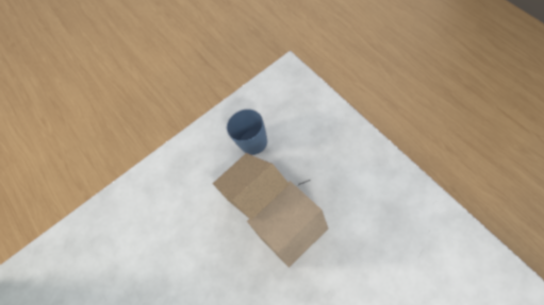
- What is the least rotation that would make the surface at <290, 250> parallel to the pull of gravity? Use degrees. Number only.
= 0
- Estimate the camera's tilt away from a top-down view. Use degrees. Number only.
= 31
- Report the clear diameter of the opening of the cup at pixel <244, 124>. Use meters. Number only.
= 0.066
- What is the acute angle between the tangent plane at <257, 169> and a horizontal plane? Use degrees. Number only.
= 42
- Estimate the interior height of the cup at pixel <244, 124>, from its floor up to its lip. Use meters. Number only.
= 0.059
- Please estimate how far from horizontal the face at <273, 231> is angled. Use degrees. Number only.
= 0
